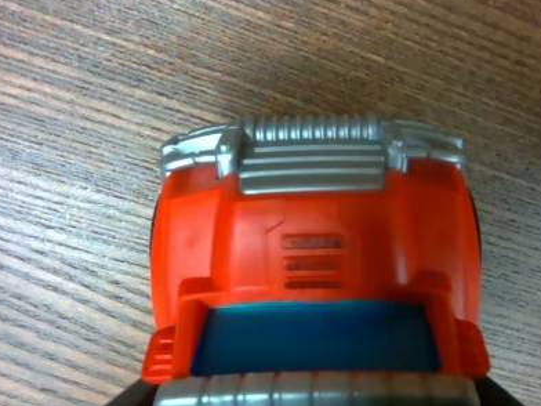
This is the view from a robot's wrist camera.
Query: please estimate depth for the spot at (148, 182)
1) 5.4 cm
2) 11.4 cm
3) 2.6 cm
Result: 2) 11.4 cm
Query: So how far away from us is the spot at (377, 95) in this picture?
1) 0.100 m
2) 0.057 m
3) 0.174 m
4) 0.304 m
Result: 1) 0.100 m
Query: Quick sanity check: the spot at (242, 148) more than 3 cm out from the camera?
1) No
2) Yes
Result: 2) Yes
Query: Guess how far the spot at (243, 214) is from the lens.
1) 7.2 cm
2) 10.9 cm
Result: 1) 7.2 cm
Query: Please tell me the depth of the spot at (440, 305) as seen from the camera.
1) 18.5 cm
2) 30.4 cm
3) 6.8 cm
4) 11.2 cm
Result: 3) 6.8 cm
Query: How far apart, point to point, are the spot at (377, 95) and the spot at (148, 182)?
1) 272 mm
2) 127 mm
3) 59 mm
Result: 3) 59 mm
